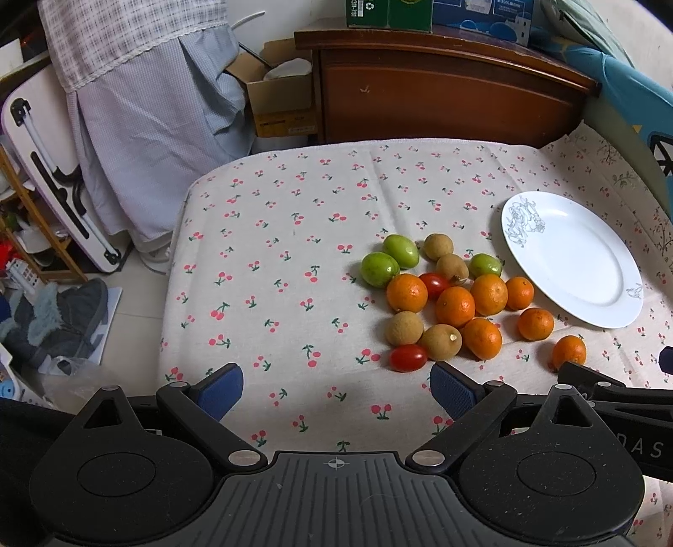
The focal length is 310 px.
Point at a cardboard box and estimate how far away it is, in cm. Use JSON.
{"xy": [281, 103], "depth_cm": 52.3}
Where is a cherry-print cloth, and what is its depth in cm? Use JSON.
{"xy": [267, 291], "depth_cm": 26.8}
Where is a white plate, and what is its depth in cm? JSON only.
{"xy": [564, 248], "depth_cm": 28.7}
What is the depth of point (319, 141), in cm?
47.5
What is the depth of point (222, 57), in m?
0.450
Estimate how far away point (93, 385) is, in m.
0.483
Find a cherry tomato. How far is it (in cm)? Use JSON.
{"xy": [410, 357], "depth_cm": 21.0}
